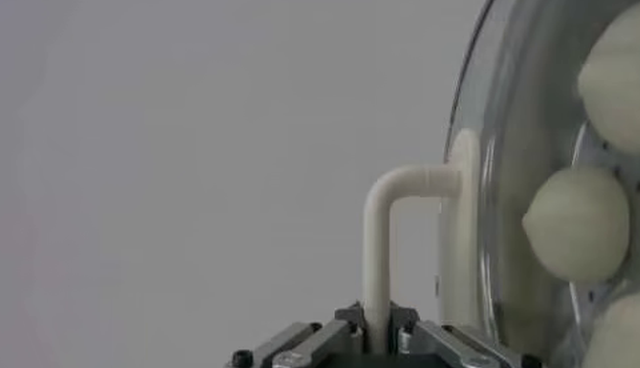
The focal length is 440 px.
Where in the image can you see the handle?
[378,244]

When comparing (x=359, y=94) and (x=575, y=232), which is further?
(x=359, y=94)

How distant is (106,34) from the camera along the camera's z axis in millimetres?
558

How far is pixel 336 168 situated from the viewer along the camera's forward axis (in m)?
0.545

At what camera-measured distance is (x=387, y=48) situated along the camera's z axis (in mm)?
552

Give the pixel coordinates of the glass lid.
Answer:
(490, 158)

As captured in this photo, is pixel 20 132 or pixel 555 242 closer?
pixel 555 242

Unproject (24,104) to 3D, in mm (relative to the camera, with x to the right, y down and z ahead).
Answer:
(-348, -93, 553)

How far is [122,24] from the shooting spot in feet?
1.831

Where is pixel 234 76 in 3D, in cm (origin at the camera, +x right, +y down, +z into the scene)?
(-10.3, -13.0, 55.3)

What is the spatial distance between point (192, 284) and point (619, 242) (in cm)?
45.3

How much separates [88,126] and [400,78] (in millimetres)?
382

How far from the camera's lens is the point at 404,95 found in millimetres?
549

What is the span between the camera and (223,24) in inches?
21.96

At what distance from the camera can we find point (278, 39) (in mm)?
555

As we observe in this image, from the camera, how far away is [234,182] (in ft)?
1.788

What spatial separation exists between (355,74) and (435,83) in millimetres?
102

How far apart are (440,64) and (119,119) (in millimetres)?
399
